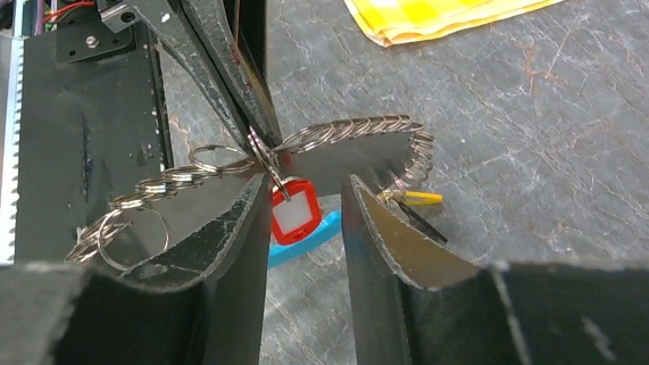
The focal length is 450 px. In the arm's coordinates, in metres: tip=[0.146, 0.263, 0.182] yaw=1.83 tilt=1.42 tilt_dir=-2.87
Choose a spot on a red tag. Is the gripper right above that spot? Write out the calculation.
Red tag: at (296, 217)
Going straight down, the gripper lands at: (312, 216)
Gap right in the picture ≈ -0.007 m
Gap up in the picture ≈ -0.001 m
Picture right, in the arm's axes = (cos(yaw), sin(yaw)) = (cos(1.83), sin(1.83)) = (-0.256, 0.967)
Picture up, in the arm's axes = (-sin(yaw), cos(yaw)) = (-0.967, -0.256)
Move = gap right × picture right + gap up × picture up = -0.007 × (-0.256, 0.967) + (-0.001) × (-0.967, -0.256) = (0.003, -0.007) m
New position = tip + move = (0.146, 0.263) + (0.003, -0.007) = (0.149, 0.256) m
Distance to move = √(0.003² + (-0.007)²) = 0.008 m
Lined up (within 0.02 m)? 0.008 < 0.02, so yes
